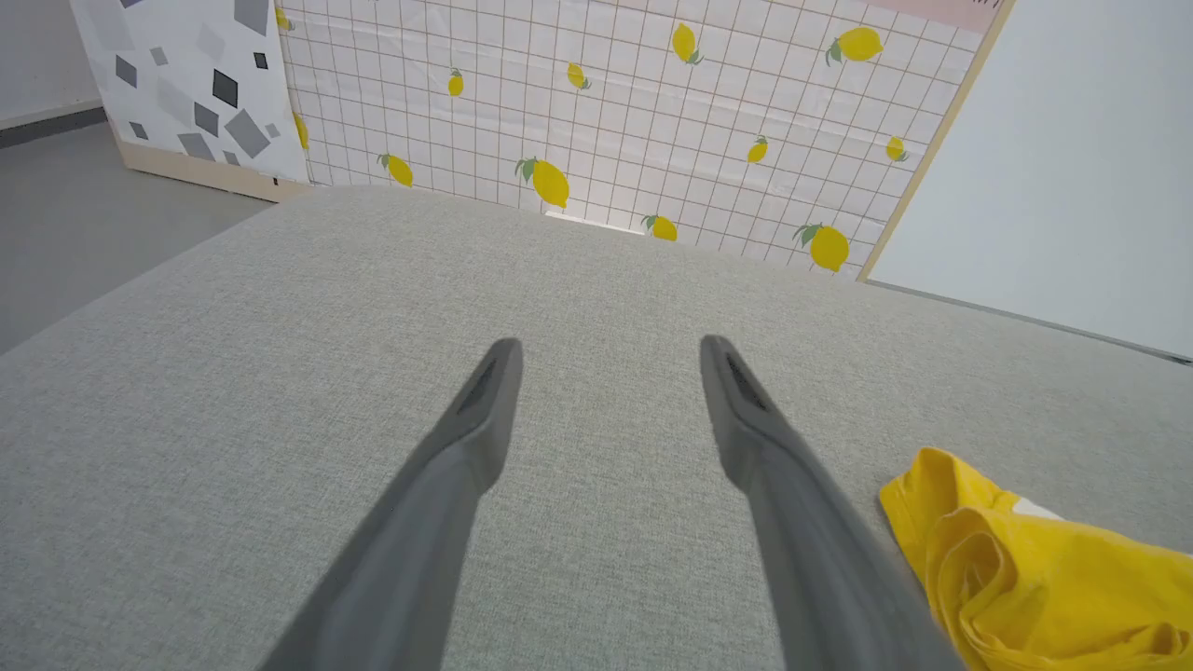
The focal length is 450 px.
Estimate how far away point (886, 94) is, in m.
0.761
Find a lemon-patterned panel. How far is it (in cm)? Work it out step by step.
Location: (607, 112)
Edge pixels: (308, 138), (933, 138)
Size in pixels = 933 − 308 = 625 px
True size ≈ 125.8 cm
Depth = focal length × true size / size in pixels = 450 × 125.8 / 625 = 90.6 cm
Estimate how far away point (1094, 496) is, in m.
0.249
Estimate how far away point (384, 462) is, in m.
0.207
